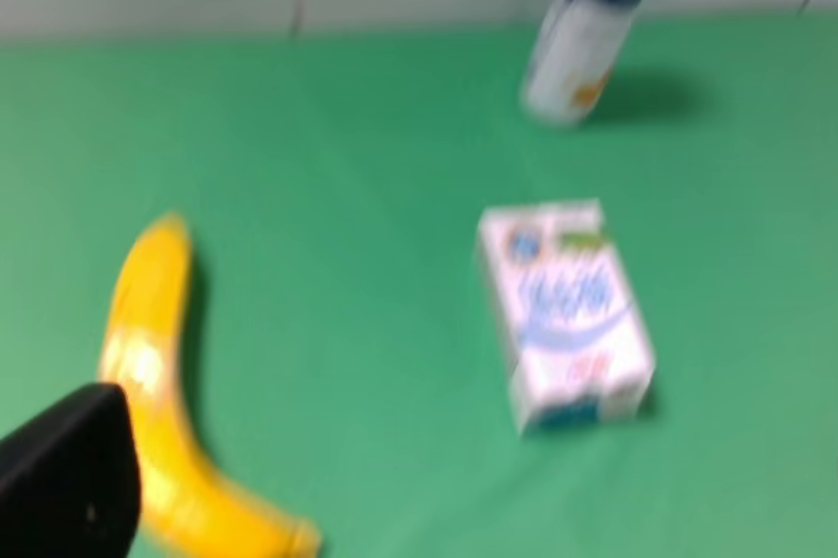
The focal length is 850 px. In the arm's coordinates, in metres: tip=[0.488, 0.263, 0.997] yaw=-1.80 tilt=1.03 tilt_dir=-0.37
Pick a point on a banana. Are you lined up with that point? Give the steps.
Banana: pixel (166, 410)
Where the gripper would land, going straight down: below the image
Gap right in the image ≈ -0.069 m
Gap up in the image ≈ 0.094 m
Image right, in the arm's axes = (cos(yaw), sin(yaw)) = (cos(-1.80), sin(-1.80)) = (-0.227, -0.974)
Image up, in the arm's axes = (-sin(yaw), cos(yaw)) = (0.974, -0.227)
Move = gap right × image right + gap up × image up = -0.069 × (-0.227, -0.974) + 0.094 × (0.974, -0.227) = (0.107, 0.046) m
Goal = tip + move = (0.488, 0.263) + (0.107, 0.046) = (0.595, 0.309) m
Length of the move = √(0.107² + 0.046²) = 0.116 m
Lined up (within 0.02 m)? 0.116 ≥ 0.02, so no
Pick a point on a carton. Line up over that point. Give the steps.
Carton: pixel (566, 316)
Where the gripper would land, going straight down: below the image
Gap right in the image ≈ 0.100 m
Gap up in the image ≈ 0.144 m
Image right, in the arm's axes = (cos(yaw), sin(yaw)) = (cos(-1.80), sin(-1.80)) = (-0.227, -0.974)
Image up, in the arm's axes = (-sin(yaw), cos(yaw)) = (0.974, -0.227)
Move = gap right × image right + gap up × image up = 0.100 × (-0.227, -0.974) + 0.144 × (0.974, -0.227) = (0.118, -0.130) m
Goal = tip + move = (0.488, 0.263) + (0.118, -0.130) = (0.606, 0.133) m
Length of the move = √(0.118² + (-0.130)²) = 0.176 m
Lined up already (within 0.02 m)? 0.176 ≥ 0.02, so no
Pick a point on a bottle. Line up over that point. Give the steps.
Bottle: pixel (597, 3)
Where the gripper would land, going straight down: below the image
Gap right in the image ≈ 0.113 m
Gap up in the image ≈ 0.304 m
Image right, in the arm's axes = (cos(yaw), sin(yaw)) = (cos(-1.80), sin(-1.80)) = (-0.227, -0.974)
Image up, in the arm's axes = (-sin(yaw), cos(yaw)) = (0.974, -0.227)
Move = gap right × image right + gap up × image up = 0.113 × (-0.227, -0.974) + 0.304 × (0.974, -0.227) = (0.270, -0.179) m
Goal = tip + move = (0.488, 0.263) + (0.270, -0.179) = (0.758, 0.084) m
Length of the move = √(0.270² + (-0.179)²) = 0.324 m
Lined up already (within 0.02 m)? 0.324 ≥ 0.02, so no
